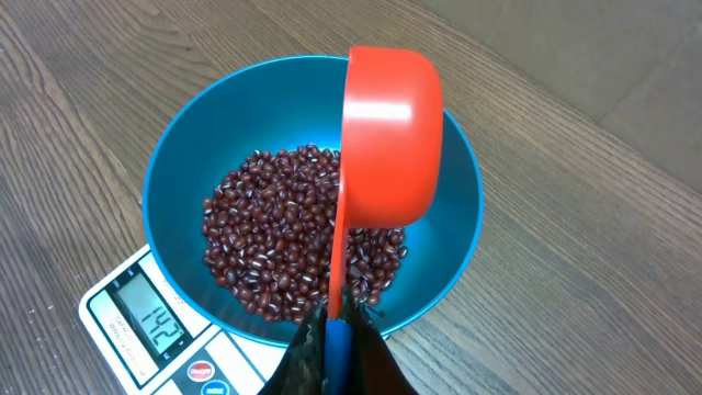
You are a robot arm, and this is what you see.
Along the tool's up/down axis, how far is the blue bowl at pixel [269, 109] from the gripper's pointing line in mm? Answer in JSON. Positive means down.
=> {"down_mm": -26}
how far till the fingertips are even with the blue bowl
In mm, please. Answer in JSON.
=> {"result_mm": 164}
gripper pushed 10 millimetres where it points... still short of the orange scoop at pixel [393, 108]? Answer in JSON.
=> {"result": true}
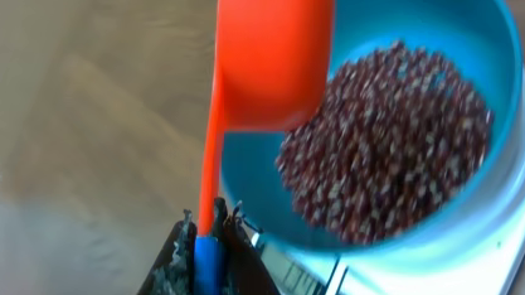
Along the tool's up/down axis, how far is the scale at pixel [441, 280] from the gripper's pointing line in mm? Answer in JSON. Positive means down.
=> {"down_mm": 106}
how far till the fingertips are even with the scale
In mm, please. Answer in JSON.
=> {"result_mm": 82}
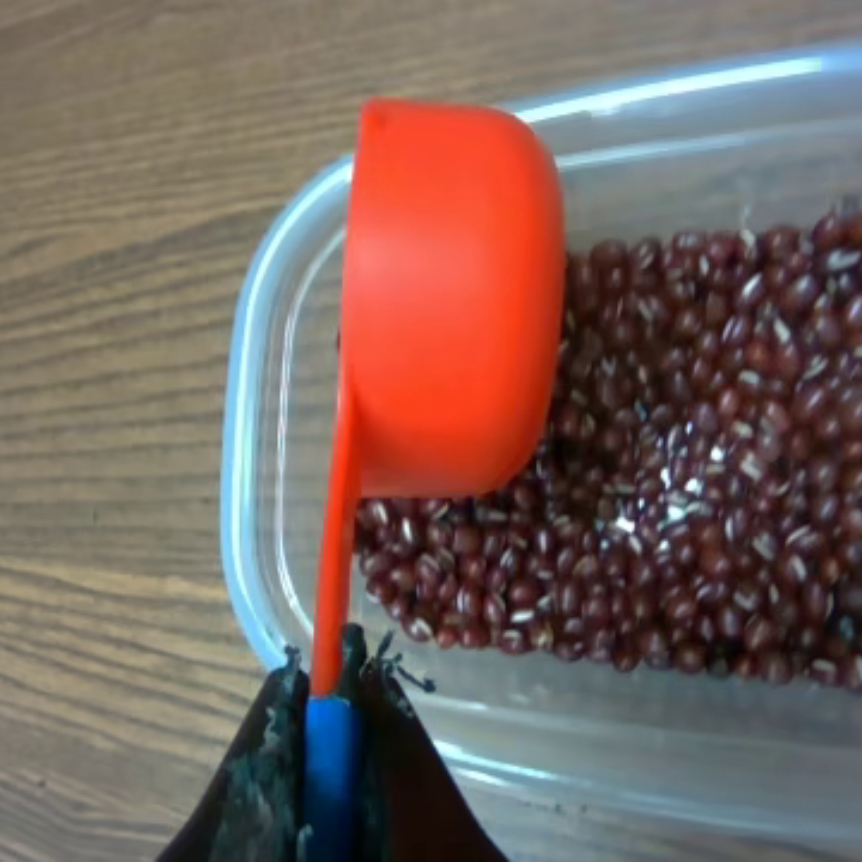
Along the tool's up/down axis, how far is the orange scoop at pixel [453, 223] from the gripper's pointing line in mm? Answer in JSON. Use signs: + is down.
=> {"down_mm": -53}
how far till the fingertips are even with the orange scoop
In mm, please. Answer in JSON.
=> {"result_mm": 31}
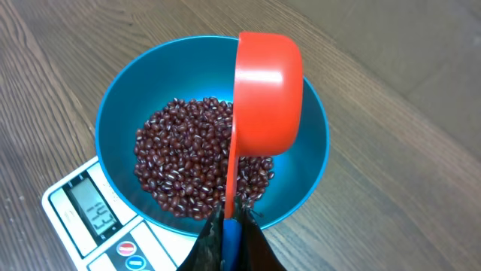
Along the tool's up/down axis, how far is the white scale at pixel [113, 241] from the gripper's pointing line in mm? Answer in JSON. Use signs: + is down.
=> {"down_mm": 97}
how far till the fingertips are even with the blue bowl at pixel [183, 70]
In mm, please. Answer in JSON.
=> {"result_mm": 163}
